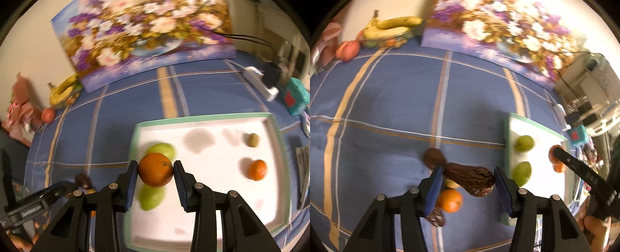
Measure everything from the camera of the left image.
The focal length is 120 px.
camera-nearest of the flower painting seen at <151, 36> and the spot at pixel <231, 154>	The spot at pixel <231, 154>
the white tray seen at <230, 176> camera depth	15.7 cm
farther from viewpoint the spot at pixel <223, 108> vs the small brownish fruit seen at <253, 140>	The spot at pixel <223, 108>
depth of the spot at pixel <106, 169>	22.7 cm
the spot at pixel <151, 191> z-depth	15.1 cm
